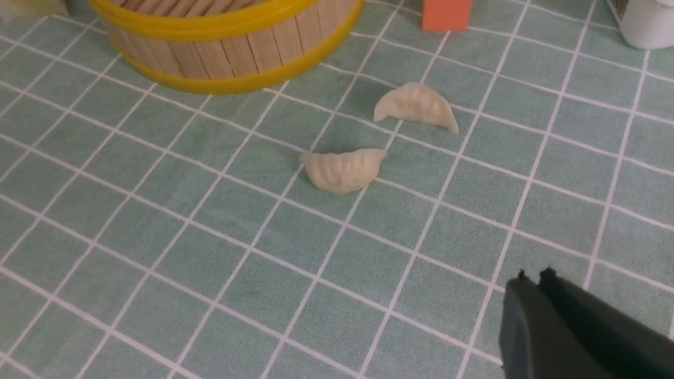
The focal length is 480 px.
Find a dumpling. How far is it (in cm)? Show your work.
Pixel: (413, 103)
Edge pixels: (380, 99), (452, 110)
Apparent size = sqrt((452 - 380)**2 + (110 - 99)**2) = 73 px
Physical size ~ 5.0 cm
Depth = focal length * physical size / apparent size = 480 * 5.0 / 73 = 32.9 cm
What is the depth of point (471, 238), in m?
0.299
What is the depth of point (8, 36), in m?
0.428
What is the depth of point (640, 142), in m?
0.324
